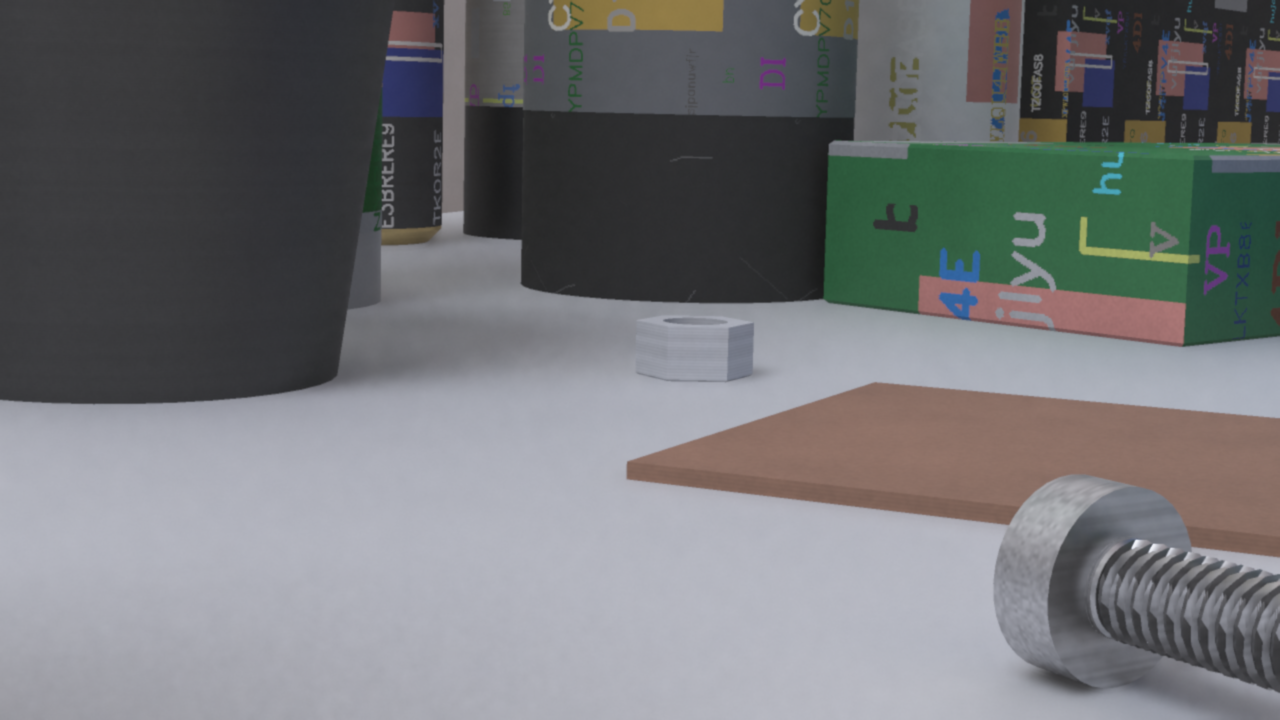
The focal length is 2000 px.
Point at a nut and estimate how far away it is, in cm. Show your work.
Location: (694, 348)
Endpoints: (636, 347), (752, 350)
Size in the image = √((752 − 636)² + (350 − 347)²) = 116 px
Physical size ≈ 1.8 cm
Distance from the camera = focal length × physical size / size in the image = 2000 × 1.8 / 116 = 31.0 cm
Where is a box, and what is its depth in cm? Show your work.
Location: (1061, 235)
Endpoints: (1051, 330), (1053, 142)
Size in the image = √((1053 − 1051)² + (330 − 142)²) = 188 px
Physical size ≈ 3.6 cm
Distance from the camera = focal length × physical size / size in the image = 2000 × 3.6 / 188 = 38.3 cm
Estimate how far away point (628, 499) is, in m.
0.22
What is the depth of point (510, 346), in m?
0.35
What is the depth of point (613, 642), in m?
0.16
